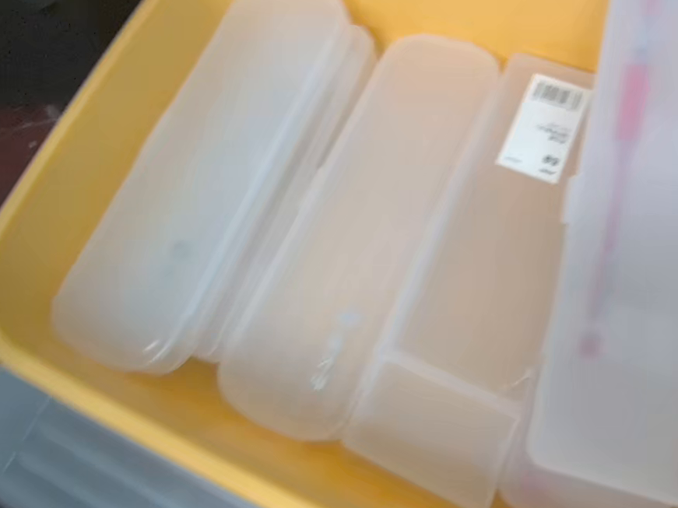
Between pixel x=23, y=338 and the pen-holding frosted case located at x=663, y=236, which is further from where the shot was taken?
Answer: pixel x=23, y=338
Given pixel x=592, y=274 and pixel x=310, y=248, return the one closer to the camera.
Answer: pixel x=592, y=274
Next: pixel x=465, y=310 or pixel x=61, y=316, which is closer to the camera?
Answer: pixel x=465, y=310
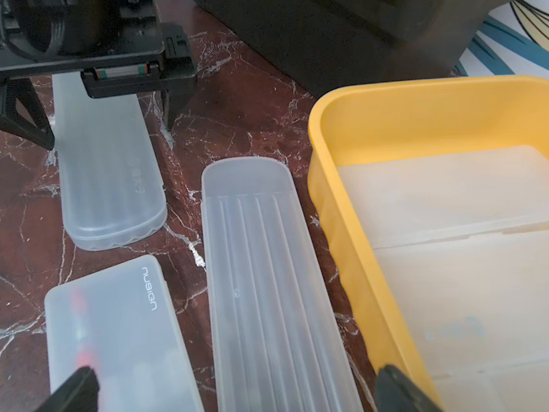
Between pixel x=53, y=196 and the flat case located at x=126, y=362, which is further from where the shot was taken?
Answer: pixel x=53, y=196
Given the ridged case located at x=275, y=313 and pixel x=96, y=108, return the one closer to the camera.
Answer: ridged case located at x=275, y=313
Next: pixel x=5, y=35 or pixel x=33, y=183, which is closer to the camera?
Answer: pixel x=5, y=35
